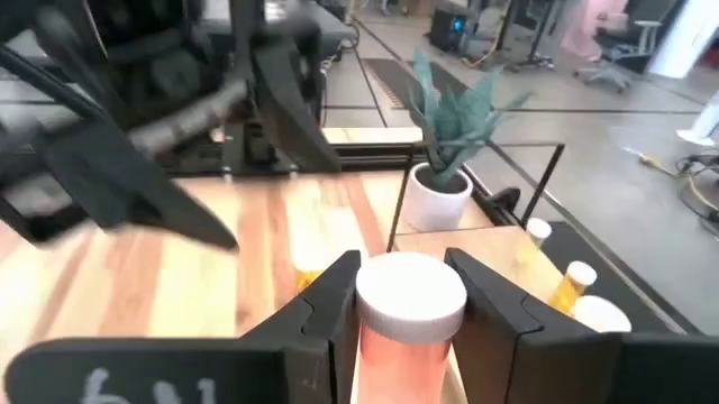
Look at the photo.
Q: The spot at pixel (574, 315): less than 20 centimeters from camera?
A: No
Q: At what distance from the camera does the spot at pixel (174, 343) appear, in cm?
A: 3.6 centimeters
Q: Would the spot at pixel (636, 163) be farther from the viewpoint than the spot at pixel (669, 272)?
A: Yes
Q: Please report the distance between the lens and the spot at pixel (537, 237). I need it in cm.
A: 42.8 centimeters
Q: Depth to the spot at pixel (39, 147), please. I need it in cm.
A: 14.2 centimeters
Q: How far off is the spot at pixel (238, 156) from whoever took this picture, in cm?
A: 63.7 centimeters
